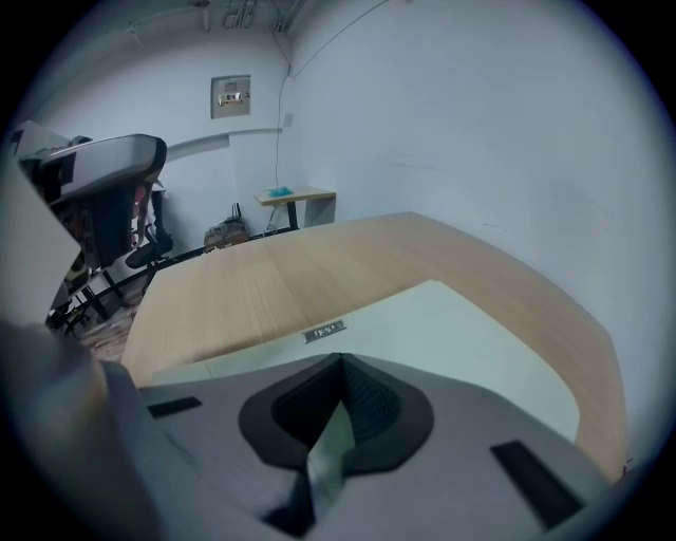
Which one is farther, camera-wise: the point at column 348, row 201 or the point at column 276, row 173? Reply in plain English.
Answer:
Between the point at column 348, row 201 and the point at column 276, row 173, the one lying at greater depth is the point at column 276, row 173.
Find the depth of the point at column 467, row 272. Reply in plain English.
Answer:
The point at column 467, row 272 sits 0.340 m from the camera.
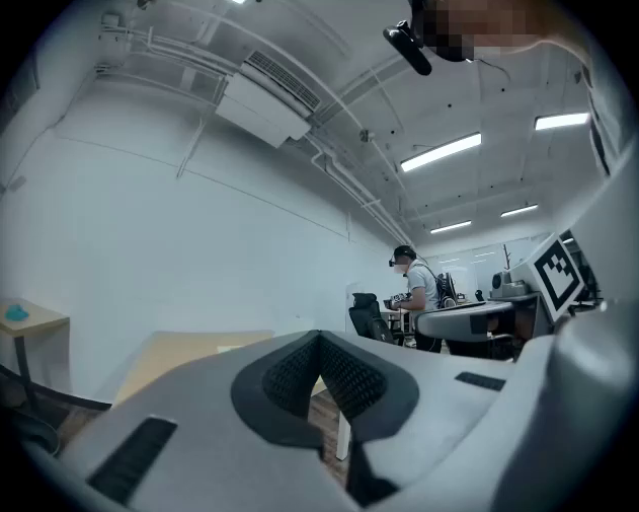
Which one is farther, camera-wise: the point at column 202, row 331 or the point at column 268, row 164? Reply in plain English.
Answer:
Between the point at column 202, row 331 and the point at column 268, row 164, the one lying at greater depth is the point at column 268, row 164.
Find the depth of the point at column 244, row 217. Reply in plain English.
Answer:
The point at column 244, row 217 sits 1.464 m from the camera.
